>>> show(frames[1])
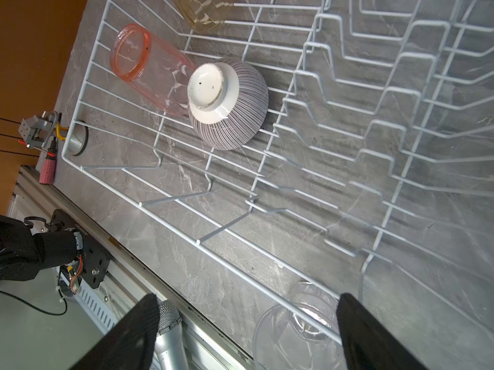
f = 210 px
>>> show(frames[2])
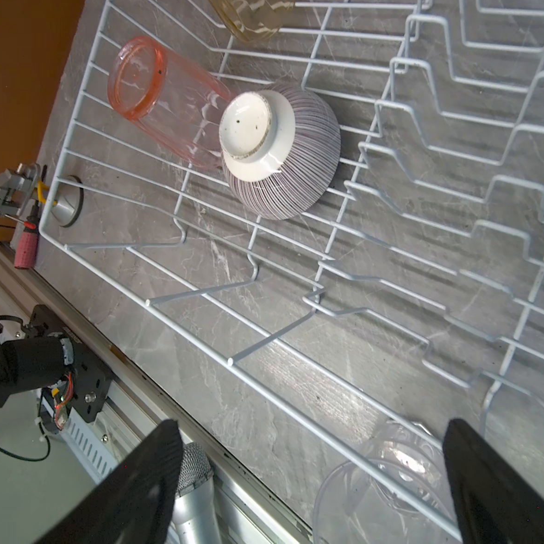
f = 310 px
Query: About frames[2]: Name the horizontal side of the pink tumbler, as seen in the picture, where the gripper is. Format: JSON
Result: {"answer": "right"}
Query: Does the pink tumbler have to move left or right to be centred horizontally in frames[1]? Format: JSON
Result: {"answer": "right"}
